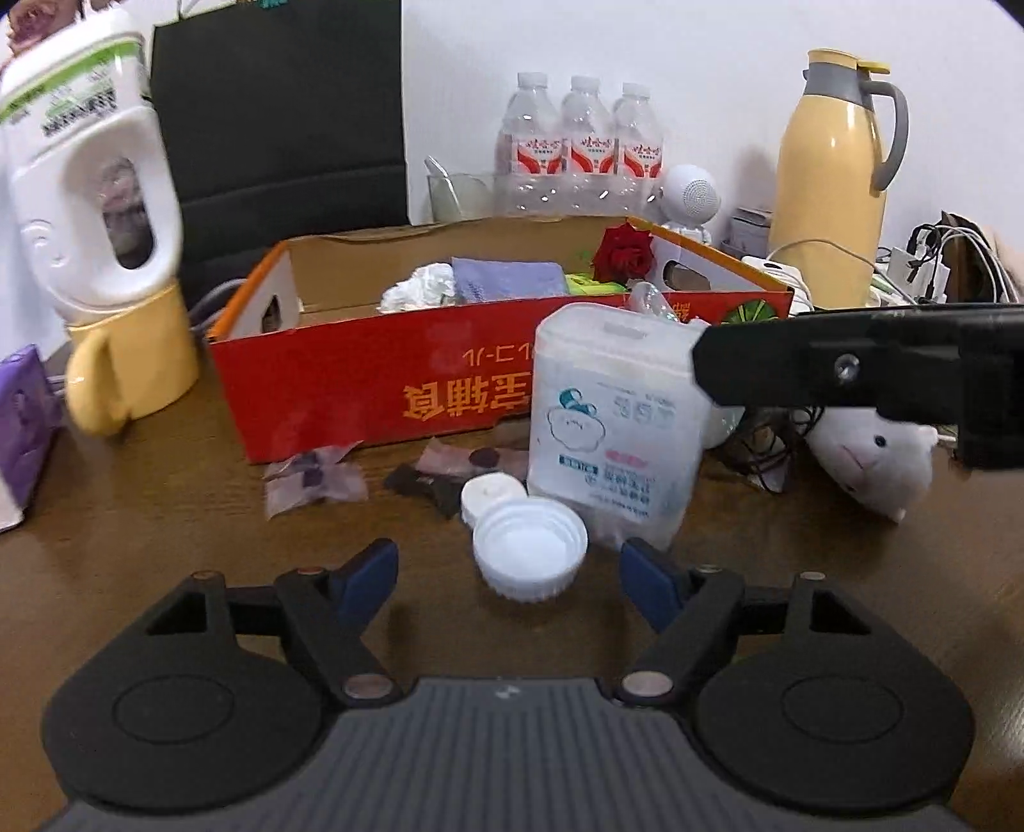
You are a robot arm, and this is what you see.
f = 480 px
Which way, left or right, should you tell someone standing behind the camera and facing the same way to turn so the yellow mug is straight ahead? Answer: Left.
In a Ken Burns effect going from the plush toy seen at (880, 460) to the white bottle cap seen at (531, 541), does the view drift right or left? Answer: Left.
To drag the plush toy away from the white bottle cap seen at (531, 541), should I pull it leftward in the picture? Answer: No.
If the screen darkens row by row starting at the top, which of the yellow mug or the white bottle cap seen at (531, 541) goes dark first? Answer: The yellow mug.
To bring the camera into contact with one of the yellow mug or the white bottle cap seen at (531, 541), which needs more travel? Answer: The yellow mug.
